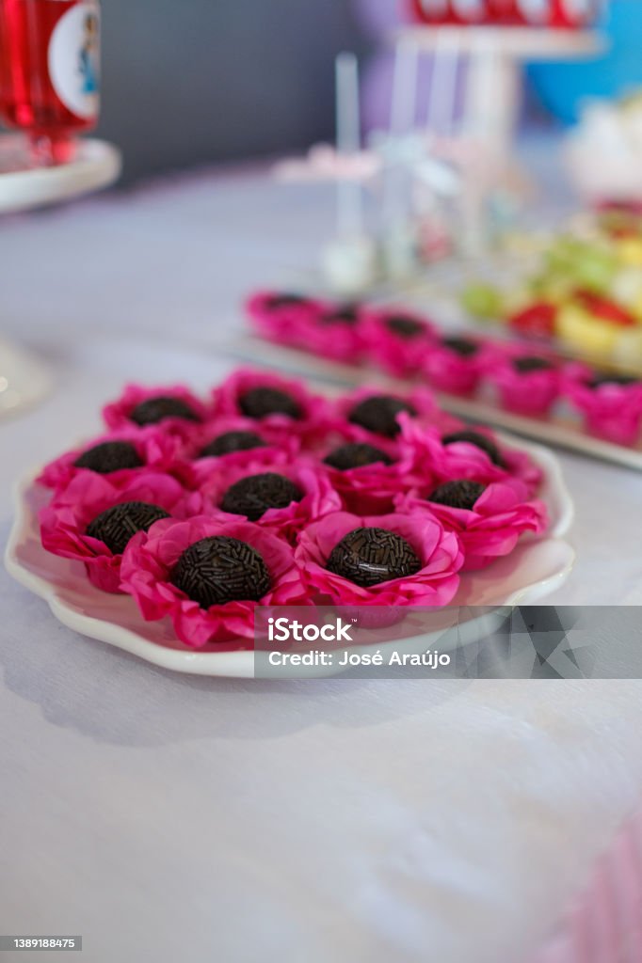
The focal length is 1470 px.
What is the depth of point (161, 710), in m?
0.425
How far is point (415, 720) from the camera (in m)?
0.423
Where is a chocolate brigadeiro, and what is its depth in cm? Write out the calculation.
Pixel: (221, 572)
Edges: (172, 569), (269, 574)
Apparent size = sqrt((269 - 172)^2 + (574 - 569)^2) = 97 px
Real size ≈ 2.8 cm
Distance = focal length * real size / apparent size = 1470 * 2.8 / 97 = 42.4 cm
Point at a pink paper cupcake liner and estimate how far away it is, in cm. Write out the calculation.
Pixel: (187, 611)
Edges: (121, 571), (305, 589)
Apparent size = sqrt((305 - 121)^2 + (589 - 571)^2) = 185 px
Real size ≈ 5.4 cm
Distance = focal length * real size / apparent size = 1470 * 5.4 / 185 = 42.9 cm
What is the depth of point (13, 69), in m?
0.602
